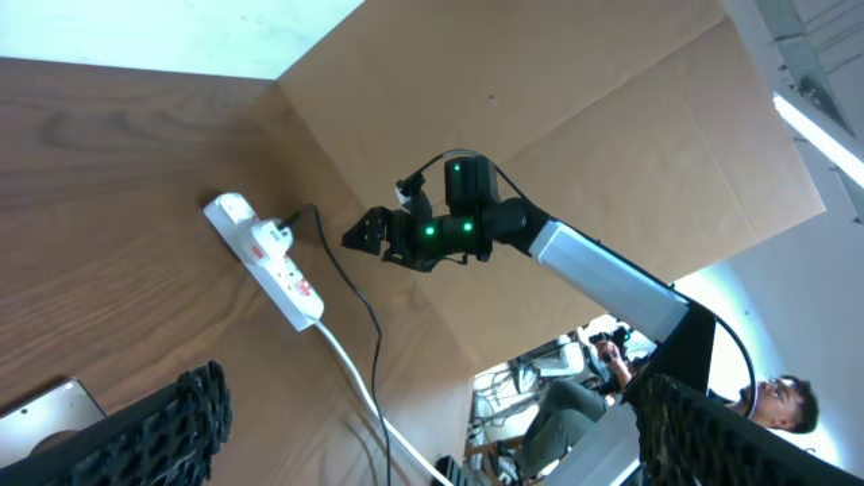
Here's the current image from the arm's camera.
Operator: how far to the phone at [64, 411] from gripper tips in each direction
I need it in metres. Count right and up and forward as positive.
Robot: (-0.272, -0.179, +0.161)
